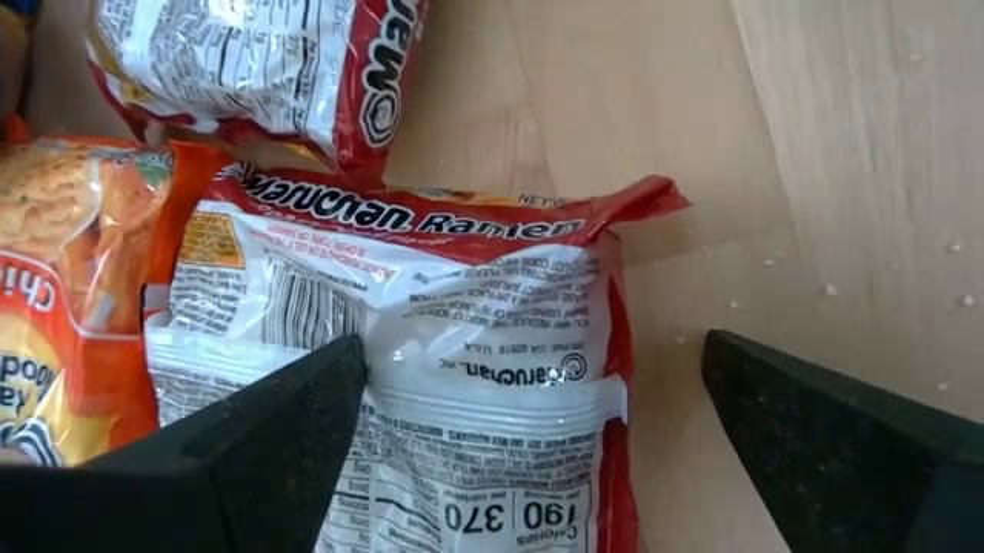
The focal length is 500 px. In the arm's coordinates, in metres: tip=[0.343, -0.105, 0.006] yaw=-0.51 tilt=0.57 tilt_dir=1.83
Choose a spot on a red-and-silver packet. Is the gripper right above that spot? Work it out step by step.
Red-and-silver packet: pixel (460, 338)
Spot straight below the gripper: (540, 361)
Error right in the picture ≈ -0.010 m
Error up in the picture ≈ 0.006 m
Picture right, in the arm's axes = (cos(yaw), sin(yaw)) = (cos(-0.51), sin(-0.51)) = (0.873, -0.488)
Picture up, in the arm's axes = (-sin(yaw), cos(yaw)) = (0.488, 0.873)
Move = error right * picture right + error up * picture up = -0.010 * (0.873, -0.488) + 0.006 * (0.488, 0.873) = (-0.006, 0.010) m
Target = tip + move = (0.343, -0.105) + (-0.006, 0.010) = (0.337, -0.095) m
Length of the move = sqrt((-0.006)^2 + 0.010^2) = 0.012 m
Lined up (within 0.02 m)? 0.012 < 0.02, so yes
